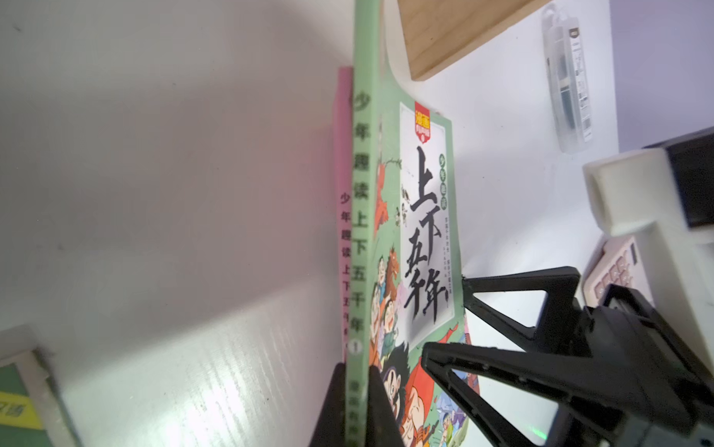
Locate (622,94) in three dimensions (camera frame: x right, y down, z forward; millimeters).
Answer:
(407, -185, 403)

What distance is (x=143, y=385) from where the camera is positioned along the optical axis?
0.109 metres

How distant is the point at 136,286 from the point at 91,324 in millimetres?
19

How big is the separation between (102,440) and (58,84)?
131mm

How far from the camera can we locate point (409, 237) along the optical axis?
0.154 meters

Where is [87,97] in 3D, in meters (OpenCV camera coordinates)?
(-0.105, -0.046, 0.101)

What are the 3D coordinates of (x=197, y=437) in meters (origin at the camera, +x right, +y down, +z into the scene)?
(-0.074, 0.093, 0.119)

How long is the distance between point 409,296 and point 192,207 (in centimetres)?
12.2

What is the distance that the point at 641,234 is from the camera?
0.389 ft

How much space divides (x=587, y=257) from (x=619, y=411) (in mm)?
321

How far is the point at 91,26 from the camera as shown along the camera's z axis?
0.102m

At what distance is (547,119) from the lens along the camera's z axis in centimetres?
28.9

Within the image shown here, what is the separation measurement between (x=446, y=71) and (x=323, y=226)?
0.508ft

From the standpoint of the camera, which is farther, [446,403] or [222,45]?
[446,403]

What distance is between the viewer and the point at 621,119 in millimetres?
410

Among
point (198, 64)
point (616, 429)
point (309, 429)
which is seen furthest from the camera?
point (309, 429)

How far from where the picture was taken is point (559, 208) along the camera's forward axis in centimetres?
30.4

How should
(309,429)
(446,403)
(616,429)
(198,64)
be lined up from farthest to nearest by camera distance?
(446,403), (309,429), (198,64), (616,429)

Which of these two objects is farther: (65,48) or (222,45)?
(222,45)

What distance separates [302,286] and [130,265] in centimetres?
7.6

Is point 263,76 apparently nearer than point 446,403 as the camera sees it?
Yes

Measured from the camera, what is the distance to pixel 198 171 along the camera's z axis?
0.394 ft

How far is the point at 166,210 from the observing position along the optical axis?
0.114 metres
